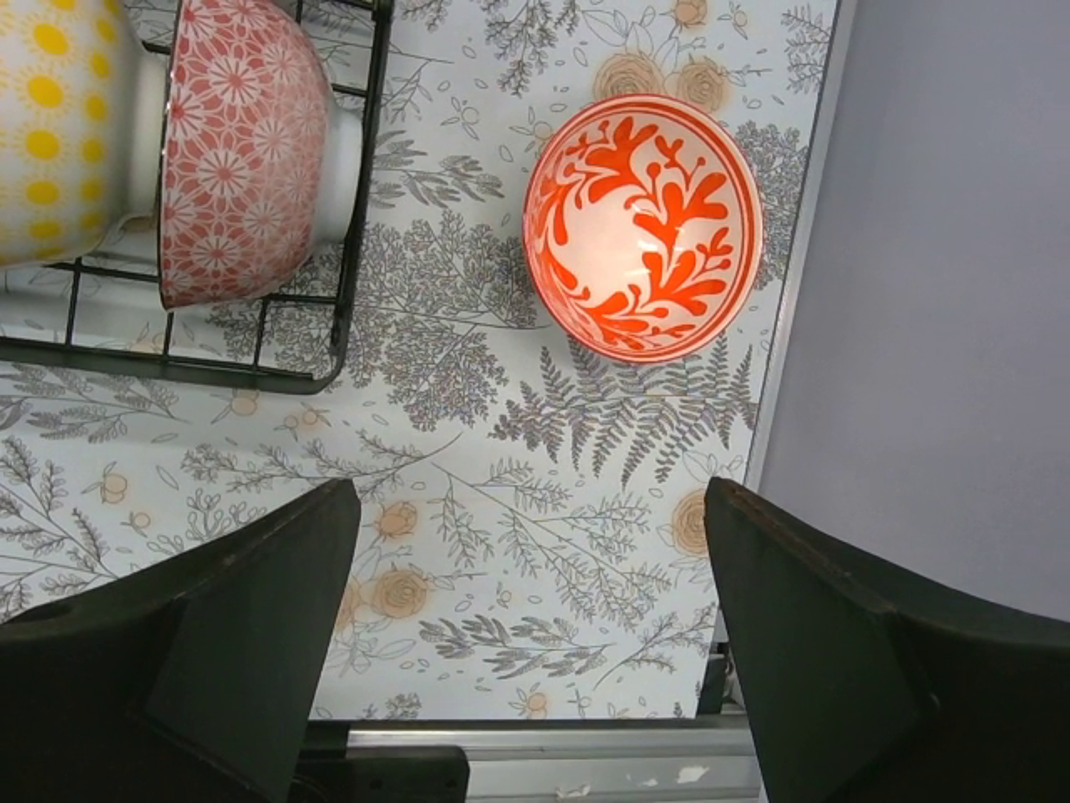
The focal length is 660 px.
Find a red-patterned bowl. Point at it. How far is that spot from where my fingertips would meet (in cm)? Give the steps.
Where the fingertips would meet: at (529, 493), depth ~ 14.9 cm
Red-patterned bowl: at (641, 204), depth ~ 32.8 cm
Forward = object depth - fingertip depth = 32.8 - 14.9 = 17.9 cm
Right of the fingertips ~ 5.4 cm
Down from the fingertips ~ -12.1 cm
Distance = sqrt(forward**2 + right**2 + down**2) = sqrt(17.9**2 + 5.4**2 + (-12.1)**2) = 22.3 cm
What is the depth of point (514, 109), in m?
0.32
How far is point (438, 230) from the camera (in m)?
0.32
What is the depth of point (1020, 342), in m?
0.28
